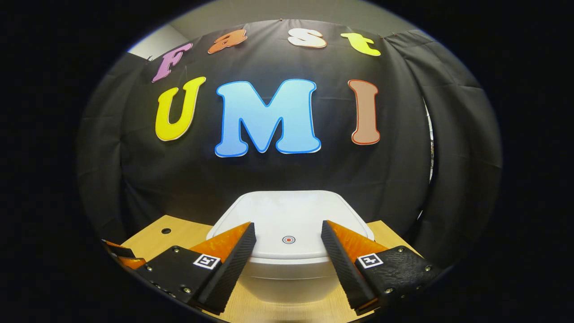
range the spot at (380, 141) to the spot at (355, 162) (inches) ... 6
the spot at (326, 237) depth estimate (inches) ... 5
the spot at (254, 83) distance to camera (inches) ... 16
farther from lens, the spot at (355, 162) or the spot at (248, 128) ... spot at (355, 162)
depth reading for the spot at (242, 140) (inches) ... 17
